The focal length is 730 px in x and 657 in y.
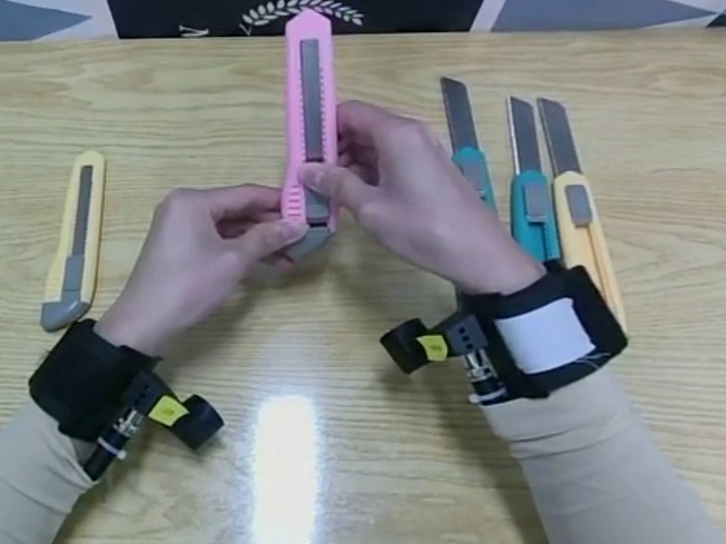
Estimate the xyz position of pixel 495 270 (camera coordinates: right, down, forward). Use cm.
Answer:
(6.2, -0.1, 37.0)

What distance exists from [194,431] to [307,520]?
0.313 ft

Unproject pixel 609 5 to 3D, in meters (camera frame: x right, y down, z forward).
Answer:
(0.189, -0.232, 0.609)

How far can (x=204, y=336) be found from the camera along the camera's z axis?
1.634 feet

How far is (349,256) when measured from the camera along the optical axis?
20.72 inches

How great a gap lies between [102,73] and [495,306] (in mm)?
409

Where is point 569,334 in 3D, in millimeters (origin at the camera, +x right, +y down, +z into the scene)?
(94, 32, 366)

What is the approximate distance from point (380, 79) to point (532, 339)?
328mm

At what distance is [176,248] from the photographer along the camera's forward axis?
39.4 centimetres

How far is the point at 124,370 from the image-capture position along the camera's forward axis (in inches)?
14.86

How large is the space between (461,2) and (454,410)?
353 mm

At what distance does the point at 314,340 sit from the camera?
500mm

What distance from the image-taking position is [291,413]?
473 millimetres

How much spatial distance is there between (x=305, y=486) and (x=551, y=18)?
1.482 feet

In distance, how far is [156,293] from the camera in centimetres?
38.6

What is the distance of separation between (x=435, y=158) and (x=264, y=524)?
10.20 inches

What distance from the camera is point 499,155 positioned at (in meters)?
0.569

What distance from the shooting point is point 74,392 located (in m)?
0.366
